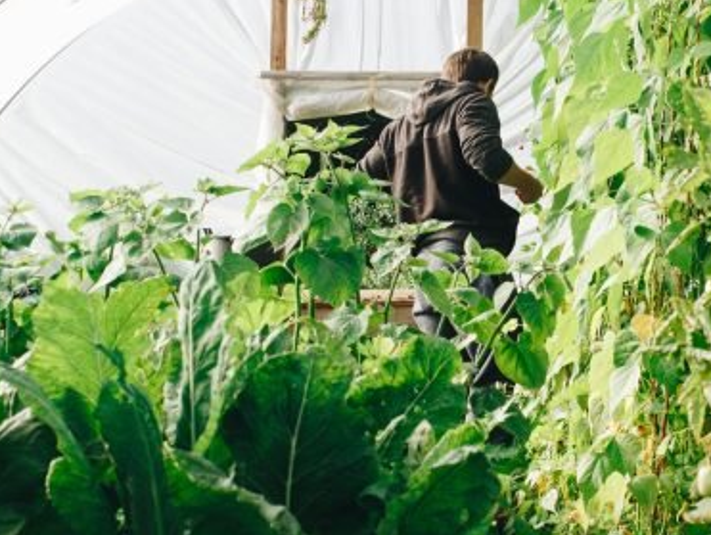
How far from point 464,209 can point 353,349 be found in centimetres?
265

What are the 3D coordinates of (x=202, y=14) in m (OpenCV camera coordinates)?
(-1.07, -1.77, 10.95)

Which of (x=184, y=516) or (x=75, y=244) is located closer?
(x=184, y=516)

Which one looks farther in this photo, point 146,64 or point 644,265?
point 146,64

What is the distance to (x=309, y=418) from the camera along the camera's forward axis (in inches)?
87.4

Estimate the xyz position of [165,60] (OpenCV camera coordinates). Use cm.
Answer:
(-132, -144, 1090)

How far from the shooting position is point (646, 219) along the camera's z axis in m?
3.03

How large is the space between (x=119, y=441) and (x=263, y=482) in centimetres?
22

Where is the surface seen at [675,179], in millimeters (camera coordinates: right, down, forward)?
(527, -145, 2533)

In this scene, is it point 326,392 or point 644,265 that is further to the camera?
point 644,265

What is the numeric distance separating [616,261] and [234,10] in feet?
25.8

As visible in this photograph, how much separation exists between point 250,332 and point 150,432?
0.78 meters

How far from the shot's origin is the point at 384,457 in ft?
8.21

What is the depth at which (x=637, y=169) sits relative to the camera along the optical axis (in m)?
3.19

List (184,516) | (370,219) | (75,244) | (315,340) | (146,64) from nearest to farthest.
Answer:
1. (184,516)
2. (315,340)
3. (75,244)
4. (370,219)
5. (146,64)

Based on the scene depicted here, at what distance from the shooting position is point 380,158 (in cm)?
604

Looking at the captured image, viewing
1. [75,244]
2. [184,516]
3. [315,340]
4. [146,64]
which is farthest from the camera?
[146,64]

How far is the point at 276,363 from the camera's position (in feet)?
7.31

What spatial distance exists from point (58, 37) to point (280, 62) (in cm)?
149

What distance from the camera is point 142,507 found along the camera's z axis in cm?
217

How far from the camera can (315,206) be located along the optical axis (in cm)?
296

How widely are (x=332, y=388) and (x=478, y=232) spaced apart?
142 inches

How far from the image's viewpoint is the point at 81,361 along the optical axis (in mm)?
2309
